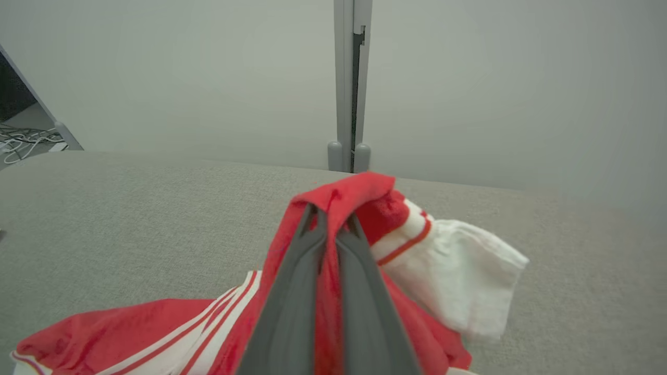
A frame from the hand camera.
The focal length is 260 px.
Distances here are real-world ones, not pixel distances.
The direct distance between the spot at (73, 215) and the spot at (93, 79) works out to 59.3 cm.
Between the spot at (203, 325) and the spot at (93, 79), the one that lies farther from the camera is the spot at (93, 79).
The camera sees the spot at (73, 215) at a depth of 32.0 cm.
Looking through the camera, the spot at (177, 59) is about 59.3 cm away.
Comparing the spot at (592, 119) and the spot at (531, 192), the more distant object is the spot at (592, 119).
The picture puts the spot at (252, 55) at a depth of 55.0 cm.
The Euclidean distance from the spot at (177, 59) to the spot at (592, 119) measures 89.3 cm.
